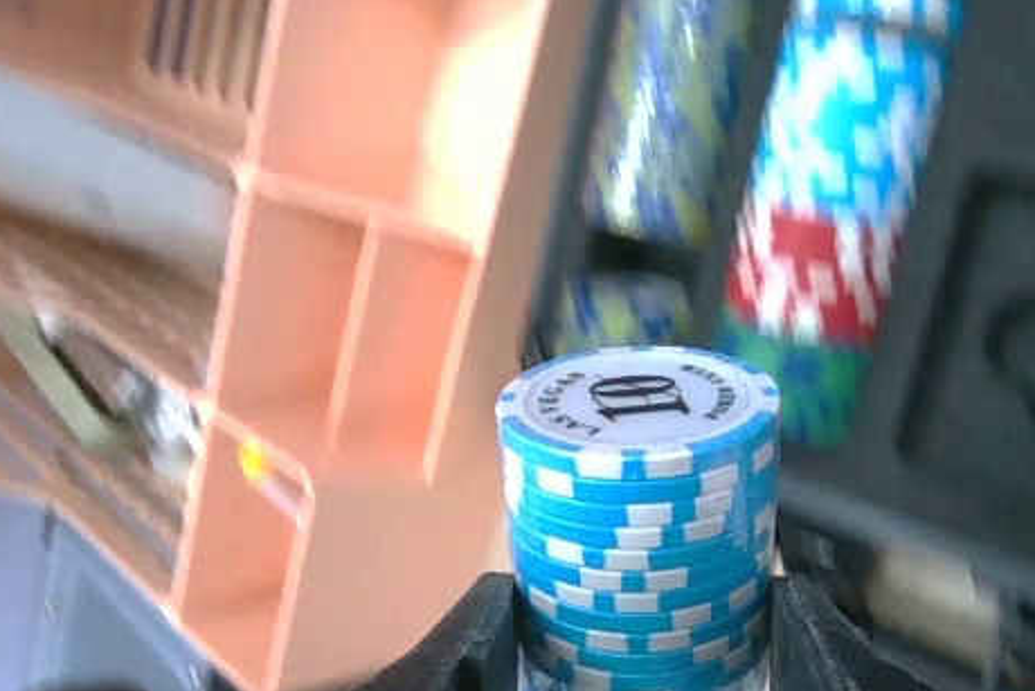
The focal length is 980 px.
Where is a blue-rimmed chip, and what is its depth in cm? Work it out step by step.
Position in the image: (615, 413)
Edges: (498, 420), (777, 408)
Apparent size = sqrt((777 - 498)**2 + (420 - 408)**2) = 279 px
Physical size ~ 3.6 cm
Distance from the camera = focal length * physical size / apparent size = 980 * 3.6 / 279 = 12.6 cm
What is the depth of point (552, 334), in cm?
27.5
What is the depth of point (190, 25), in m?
0.47
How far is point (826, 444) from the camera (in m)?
0.23
